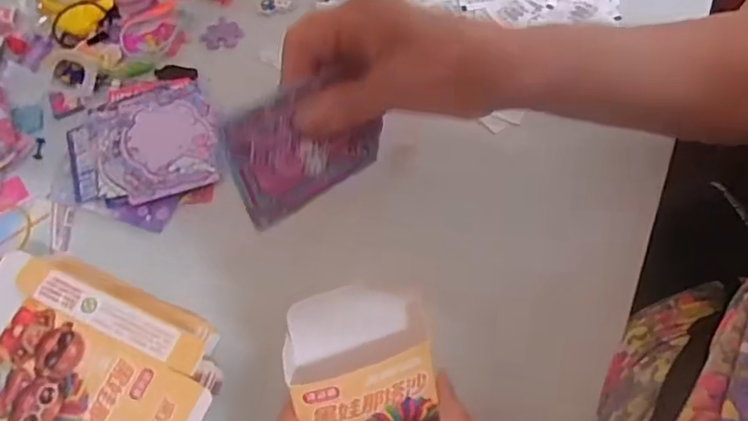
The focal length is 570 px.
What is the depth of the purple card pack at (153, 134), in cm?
40.0
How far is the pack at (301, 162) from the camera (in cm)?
30.0
